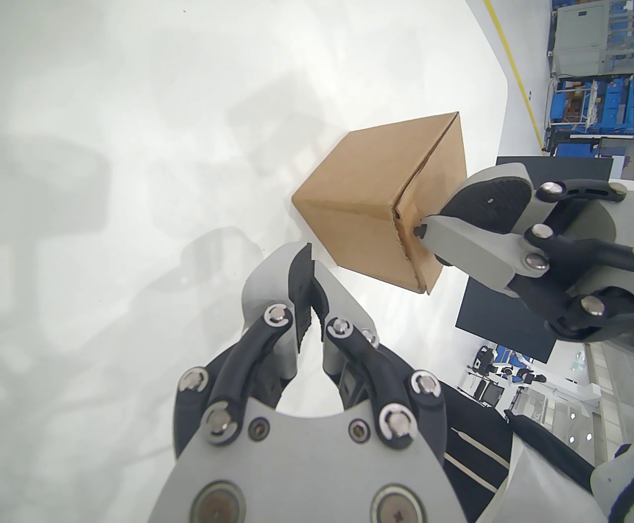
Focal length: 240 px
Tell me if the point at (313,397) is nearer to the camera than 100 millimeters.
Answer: nope
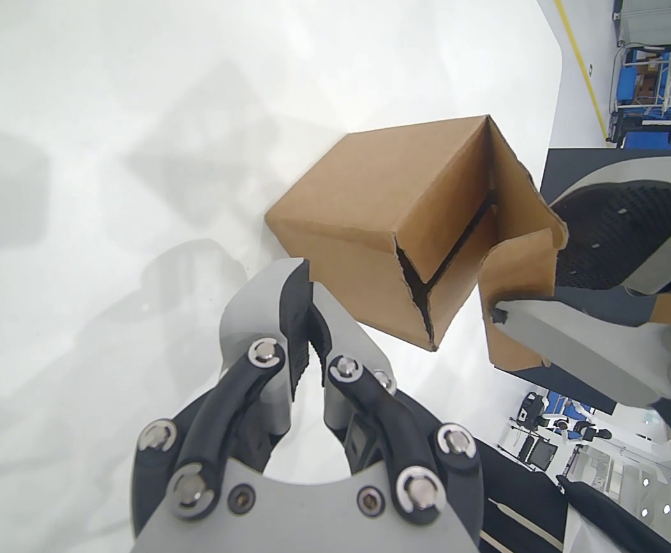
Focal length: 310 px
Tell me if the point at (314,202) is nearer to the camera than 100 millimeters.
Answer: nope
